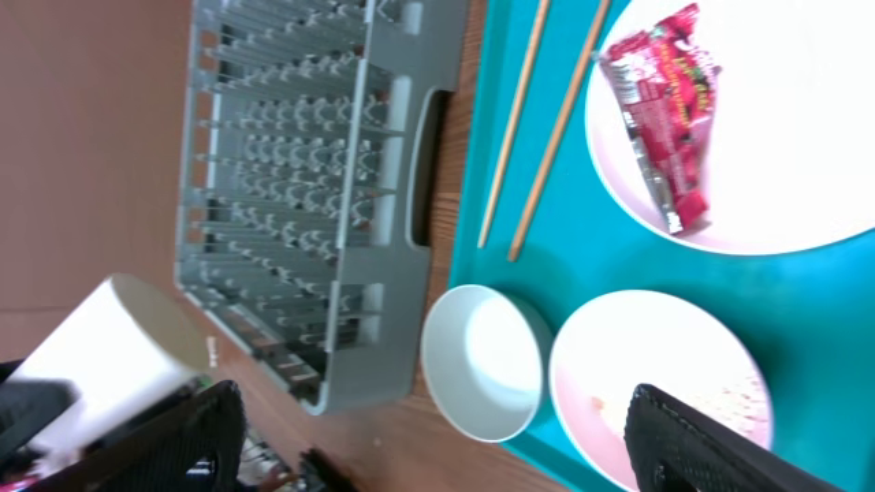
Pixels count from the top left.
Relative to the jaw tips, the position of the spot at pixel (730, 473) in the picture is lower.
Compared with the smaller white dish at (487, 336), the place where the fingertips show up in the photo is lower.
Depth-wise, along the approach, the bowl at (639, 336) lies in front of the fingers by 168 mm.
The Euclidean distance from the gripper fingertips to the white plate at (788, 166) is 255 mm.
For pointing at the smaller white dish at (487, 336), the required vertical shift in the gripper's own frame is down.
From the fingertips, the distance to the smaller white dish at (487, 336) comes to 301 mm.
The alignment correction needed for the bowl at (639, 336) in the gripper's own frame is 134 mm right and 105 mm down.
